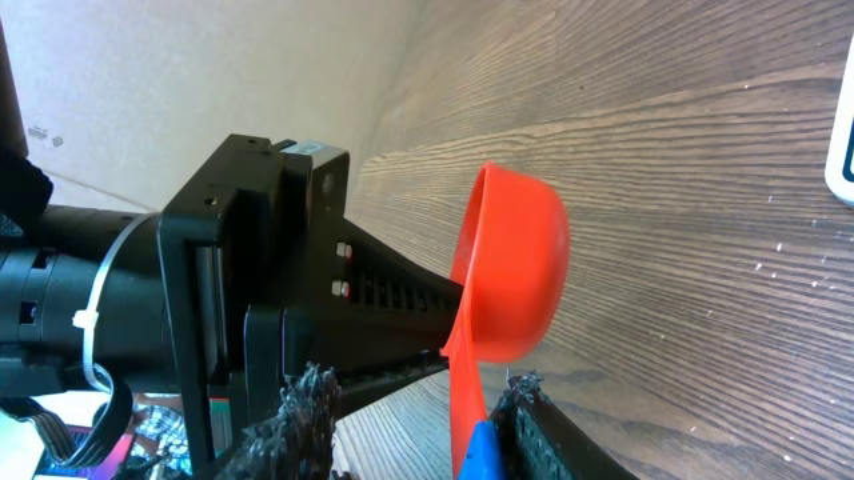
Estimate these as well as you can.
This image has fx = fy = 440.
Please report the up or down distance, in the wrist camera image, between the gripper's pointing line and the scoop. Round it. Say it as you would aloud.
=> one centimetre up
Estimate how far the scoop sits to the left or right of the gripper tips. Round it. Say it as you would aloud.
=> three centimetres right
Report the distance the scoop lies ahead of the fingertips along the gripper's heading. Round it. Say it as you would aloud.
=> five centimetres
